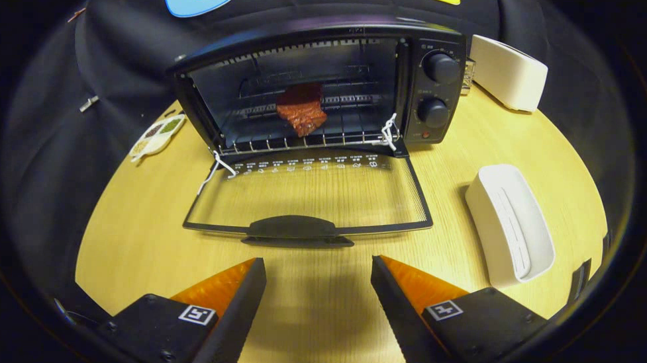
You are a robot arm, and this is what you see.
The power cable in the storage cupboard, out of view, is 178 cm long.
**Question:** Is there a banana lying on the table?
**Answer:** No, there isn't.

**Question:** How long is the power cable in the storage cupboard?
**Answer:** 178 cm

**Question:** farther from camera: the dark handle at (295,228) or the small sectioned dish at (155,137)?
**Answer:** the small sectioned dish

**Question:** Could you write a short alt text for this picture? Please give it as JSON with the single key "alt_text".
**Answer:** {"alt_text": "A gripper faces a black toaster oven with its door down and a reddish-brown item inside, on a light wooden table."}

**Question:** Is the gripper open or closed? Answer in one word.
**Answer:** Open

